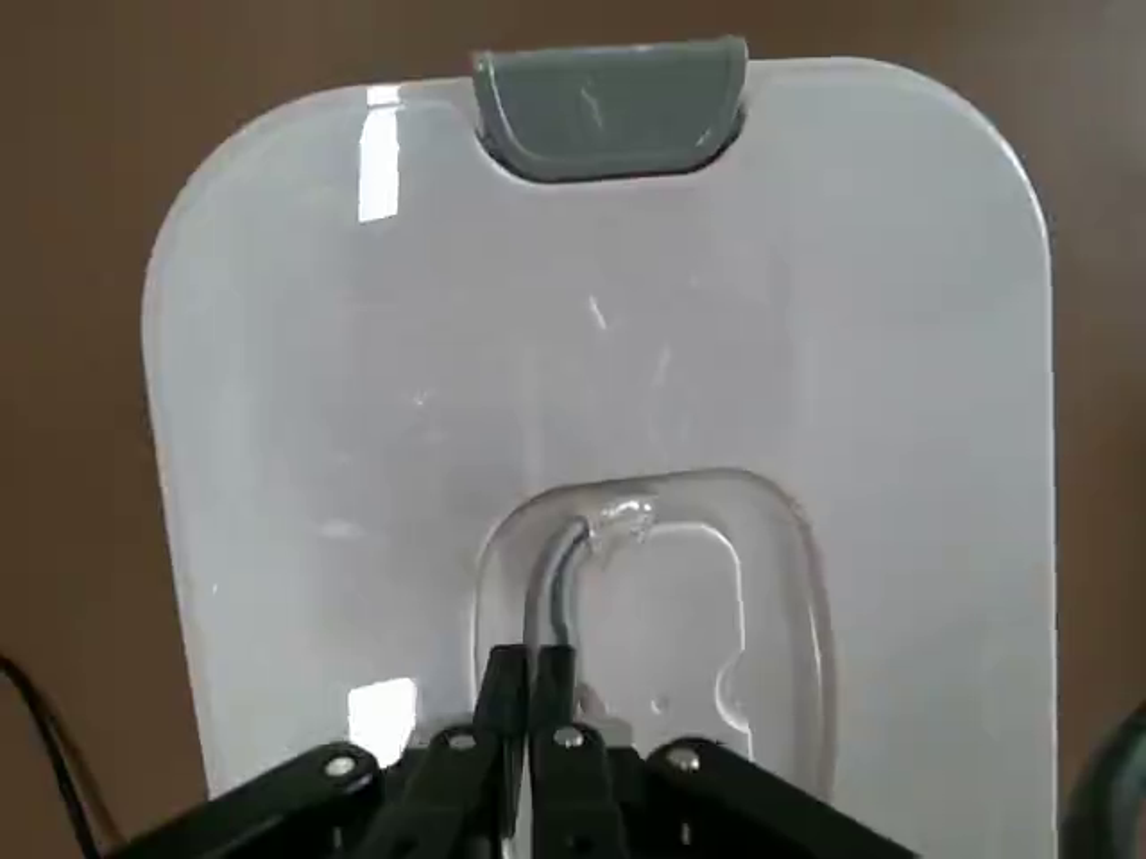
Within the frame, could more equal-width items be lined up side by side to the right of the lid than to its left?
No.
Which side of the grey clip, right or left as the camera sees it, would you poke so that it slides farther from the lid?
Right.
